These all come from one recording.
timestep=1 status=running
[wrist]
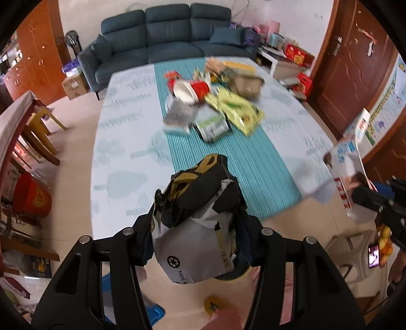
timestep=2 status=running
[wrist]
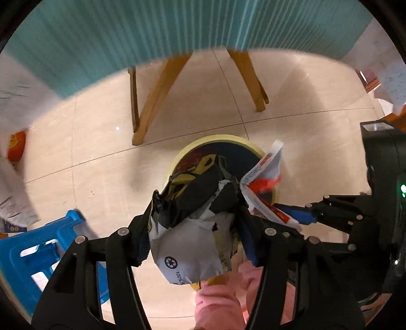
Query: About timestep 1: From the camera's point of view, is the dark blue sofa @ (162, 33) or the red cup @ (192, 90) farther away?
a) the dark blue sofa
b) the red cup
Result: a
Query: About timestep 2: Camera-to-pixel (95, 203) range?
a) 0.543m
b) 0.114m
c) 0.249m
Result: a
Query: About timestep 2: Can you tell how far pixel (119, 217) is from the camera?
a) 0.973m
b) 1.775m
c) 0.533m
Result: c
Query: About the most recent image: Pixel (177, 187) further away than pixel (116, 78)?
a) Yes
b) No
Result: b
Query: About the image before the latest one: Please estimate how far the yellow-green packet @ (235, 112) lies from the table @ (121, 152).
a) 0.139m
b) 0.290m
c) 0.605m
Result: b
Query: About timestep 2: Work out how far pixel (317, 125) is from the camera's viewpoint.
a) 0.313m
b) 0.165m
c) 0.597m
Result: c
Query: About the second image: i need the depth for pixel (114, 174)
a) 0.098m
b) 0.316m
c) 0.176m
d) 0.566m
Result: d
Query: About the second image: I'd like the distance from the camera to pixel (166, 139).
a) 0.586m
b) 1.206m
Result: a
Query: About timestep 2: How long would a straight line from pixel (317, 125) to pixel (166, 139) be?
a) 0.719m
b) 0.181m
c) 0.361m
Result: a
